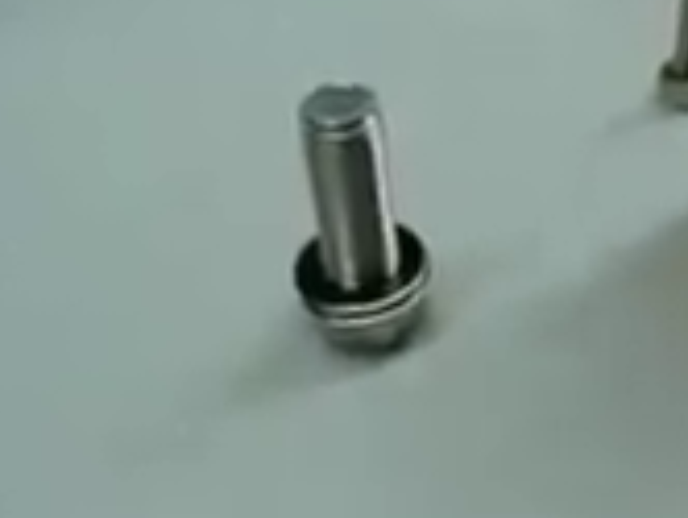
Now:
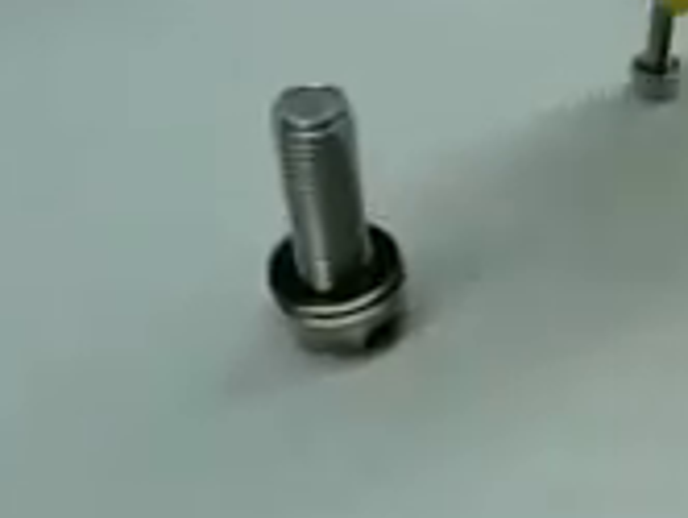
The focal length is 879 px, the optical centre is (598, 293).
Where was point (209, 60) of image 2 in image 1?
[232, 63]
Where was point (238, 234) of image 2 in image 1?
[262, 238]
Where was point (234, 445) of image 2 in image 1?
[257, 448]
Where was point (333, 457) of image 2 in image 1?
[357, 461]
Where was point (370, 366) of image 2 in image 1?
[394, 368]
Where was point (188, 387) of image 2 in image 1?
[212, 390]
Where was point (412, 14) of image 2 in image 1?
[435, 17]
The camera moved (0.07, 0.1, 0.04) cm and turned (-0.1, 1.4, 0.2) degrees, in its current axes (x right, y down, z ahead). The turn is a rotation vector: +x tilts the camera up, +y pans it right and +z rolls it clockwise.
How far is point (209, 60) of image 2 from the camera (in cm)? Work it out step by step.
In image 1: (232, 63)
Lens distortion: too large to triangulate
Depth ≈ 33.0 cm
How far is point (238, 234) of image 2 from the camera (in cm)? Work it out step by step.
In image 1: (262, 238)
Lens distortion: too large to triangulate
Depth ≈ 25.5 cm
